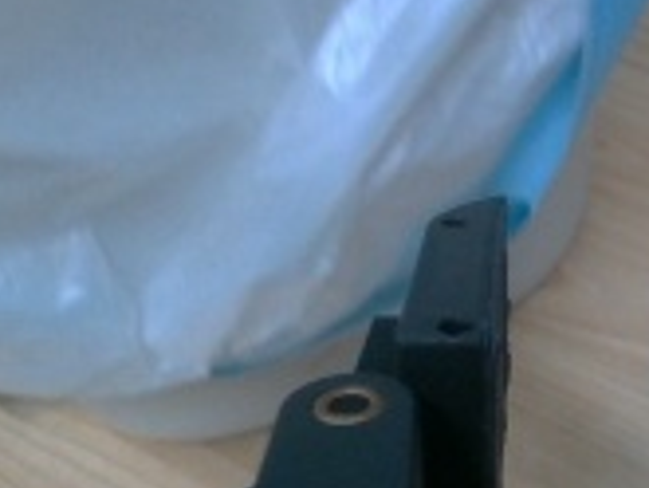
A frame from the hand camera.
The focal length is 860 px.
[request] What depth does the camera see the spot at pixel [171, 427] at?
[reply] 255 millimeters
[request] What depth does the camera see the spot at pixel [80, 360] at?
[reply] 171 millimeters
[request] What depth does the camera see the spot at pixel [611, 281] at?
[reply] 266 millimeters
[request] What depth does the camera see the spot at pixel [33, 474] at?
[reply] 266 millimeters
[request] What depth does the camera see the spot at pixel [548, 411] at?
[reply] 241 millimeters
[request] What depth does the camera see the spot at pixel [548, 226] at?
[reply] 257 millimeters
